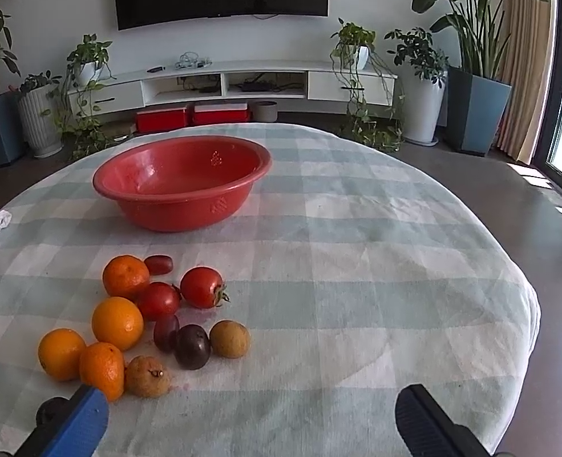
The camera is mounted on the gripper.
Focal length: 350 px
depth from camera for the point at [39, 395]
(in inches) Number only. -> 7.2
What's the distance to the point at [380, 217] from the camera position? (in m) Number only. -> 0.392
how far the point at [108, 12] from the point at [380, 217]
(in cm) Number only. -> 243.2
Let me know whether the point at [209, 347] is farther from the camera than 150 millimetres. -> yep
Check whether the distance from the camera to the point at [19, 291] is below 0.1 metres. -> nope
